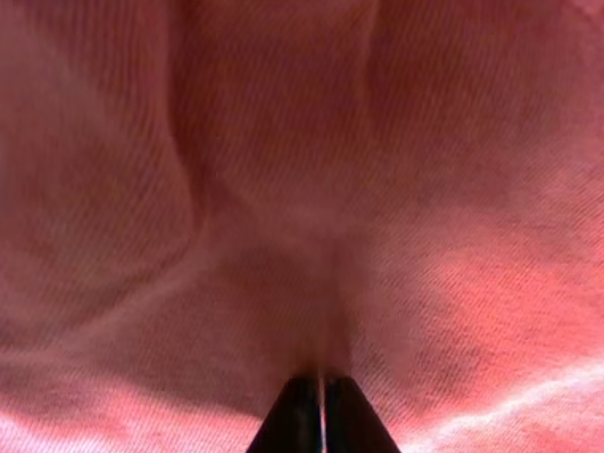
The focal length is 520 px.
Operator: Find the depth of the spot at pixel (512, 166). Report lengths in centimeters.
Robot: 8.8cm
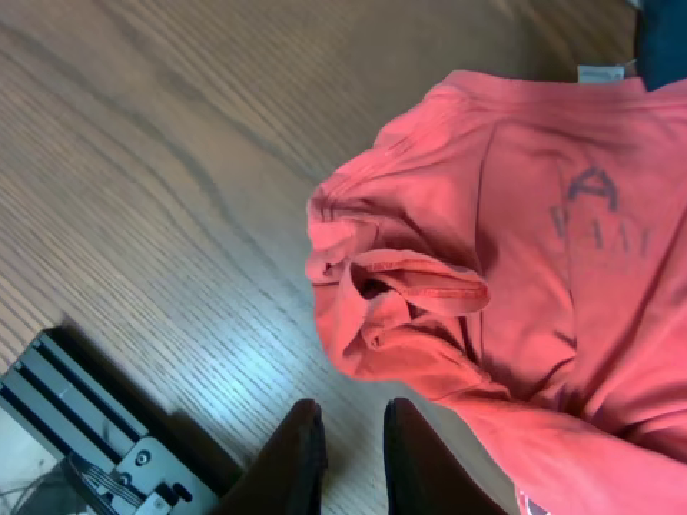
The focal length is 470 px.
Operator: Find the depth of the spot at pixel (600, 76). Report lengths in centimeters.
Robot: 32.4cm
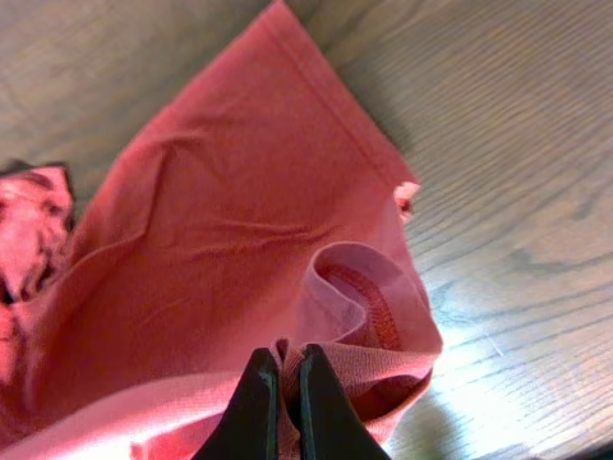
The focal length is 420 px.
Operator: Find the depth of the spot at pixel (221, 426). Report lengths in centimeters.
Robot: 6.0cm
